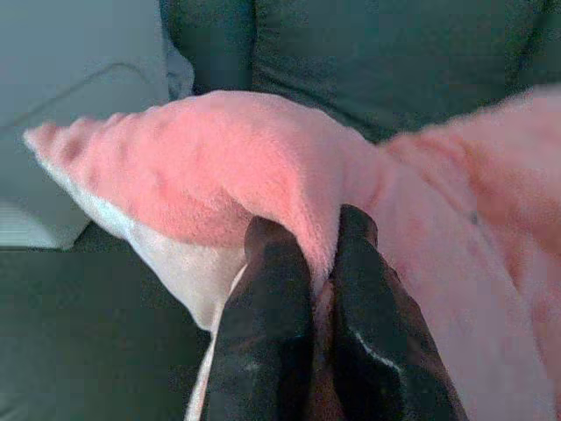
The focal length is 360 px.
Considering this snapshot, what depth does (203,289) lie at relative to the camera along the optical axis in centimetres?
11.9

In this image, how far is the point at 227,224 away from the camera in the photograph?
0.326 ft

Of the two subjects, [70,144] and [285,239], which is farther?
[70,144]

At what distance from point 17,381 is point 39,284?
0.08 m

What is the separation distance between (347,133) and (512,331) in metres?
0.08

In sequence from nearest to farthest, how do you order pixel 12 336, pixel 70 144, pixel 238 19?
1. pixel 70 144
2. pixel 12 336
3. pixel 238 19

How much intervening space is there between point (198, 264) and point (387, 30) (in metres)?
0.51

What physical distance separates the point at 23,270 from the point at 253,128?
1.007 ft

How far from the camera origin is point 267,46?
483 millimetres

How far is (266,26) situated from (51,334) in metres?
0.43

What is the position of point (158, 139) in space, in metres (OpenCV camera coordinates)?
(-0.045, -0.026, 0.124)

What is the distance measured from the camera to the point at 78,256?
340 millimetres

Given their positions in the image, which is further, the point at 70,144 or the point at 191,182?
the point at 70,144

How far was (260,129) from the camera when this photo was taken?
9.1 centimetres

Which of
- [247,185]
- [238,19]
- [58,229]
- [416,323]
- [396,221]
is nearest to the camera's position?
[416,323]

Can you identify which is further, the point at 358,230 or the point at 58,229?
the point at 58,229

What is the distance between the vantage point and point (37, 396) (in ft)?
0.85

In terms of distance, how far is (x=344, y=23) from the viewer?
1.574 ft

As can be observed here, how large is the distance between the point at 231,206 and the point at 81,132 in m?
0.10

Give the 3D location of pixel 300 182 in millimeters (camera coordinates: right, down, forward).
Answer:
(3, -6, 75)

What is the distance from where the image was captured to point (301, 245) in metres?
0.07

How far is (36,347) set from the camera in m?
0.28

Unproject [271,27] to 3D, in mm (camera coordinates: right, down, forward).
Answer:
(-18, -249, 470)
